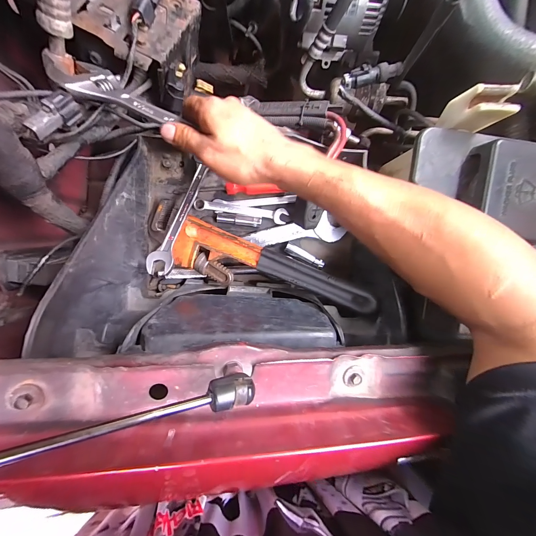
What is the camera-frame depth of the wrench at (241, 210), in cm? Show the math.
Opposite edges: (193, 204), (288, 217)
Real size parallel to the image plane ≈ 13.9 cm
Size in pixels = sqrt((288 - 193)^2 + (217 - 204)^2) = 96 px
Focal length ≈ 260 px
Distance from the camera = focal length * real size / size in pixels = 260 * 13.9 / 96 = 37.6 cm
